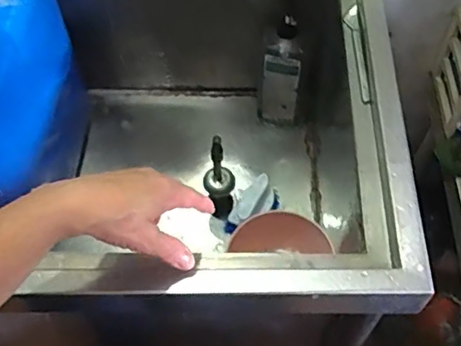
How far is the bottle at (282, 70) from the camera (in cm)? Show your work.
Edges: (288, 14), (275, 125)
Real span ≈ 20.6 cm
Span in the image = √((288 − 275)² + (125 − 14)²) = 112 px
Focal length ≈ 560 px
Depth = focal length × real span ÷ span in the image = 560 × 20.6 ÷ 112 = 103.0 cm
